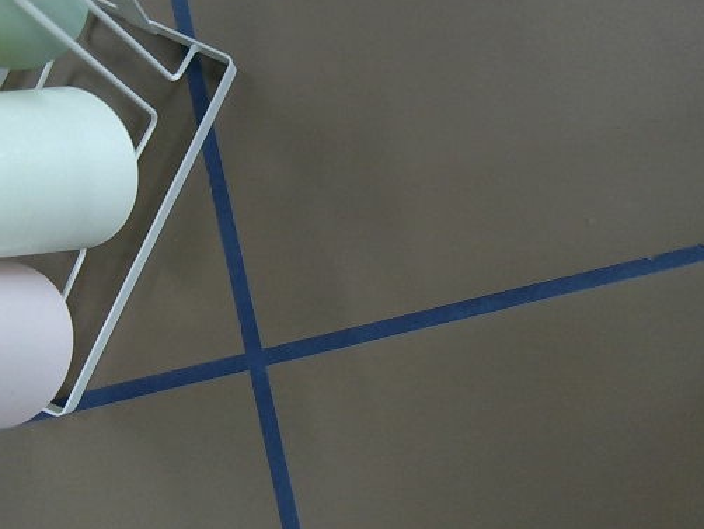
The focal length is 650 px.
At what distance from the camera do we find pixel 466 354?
0.38 metres

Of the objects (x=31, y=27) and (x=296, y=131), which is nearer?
(x=31, y=27)

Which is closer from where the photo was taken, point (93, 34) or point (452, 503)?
point (452, 503)

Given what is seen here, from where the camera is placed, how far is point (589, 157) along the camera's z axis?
38.7 centimetres

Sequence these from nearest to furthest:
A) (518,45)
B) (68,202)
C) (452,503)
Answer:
1. (68,202)
2. (452,503)
3. (518,45)

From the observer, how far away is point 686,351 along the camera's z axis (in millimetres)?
376

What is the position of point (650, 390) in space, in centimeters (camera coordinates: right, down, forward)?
(16.9, 7.1, 37.4)

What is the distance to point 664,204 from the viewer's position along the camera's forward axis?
384 mm

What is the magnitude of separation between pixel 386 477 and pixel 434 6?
0.921ft

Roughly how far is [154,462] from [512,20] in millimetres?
336

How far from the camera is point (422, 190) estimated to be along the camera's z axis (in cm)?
38.6

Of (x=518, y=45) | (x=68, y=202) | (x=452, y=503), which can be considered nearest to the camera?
(x=68, y=202)

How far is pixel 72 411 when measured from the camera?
0.38 m

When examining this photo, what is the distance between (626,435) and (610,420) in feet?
0.04

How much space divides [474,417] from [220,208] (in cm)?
19.1

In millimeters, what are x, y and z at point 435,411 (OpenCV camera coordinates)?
(47, 84, 374)

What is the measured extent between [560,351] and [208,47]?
10.67 inches

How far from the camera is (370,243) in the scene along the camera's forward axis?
0.38 m

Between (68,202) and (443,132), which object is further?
(443,132)

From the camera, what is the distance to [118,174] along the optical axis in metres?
0.29

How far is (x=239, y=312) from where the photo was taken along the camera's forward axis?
38.1 centimetres

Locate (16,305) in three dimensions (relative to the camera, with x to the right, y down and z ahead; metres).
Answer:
(-0.139, 0.017, 0.267)

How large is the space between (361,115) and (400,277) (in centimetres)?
10.0
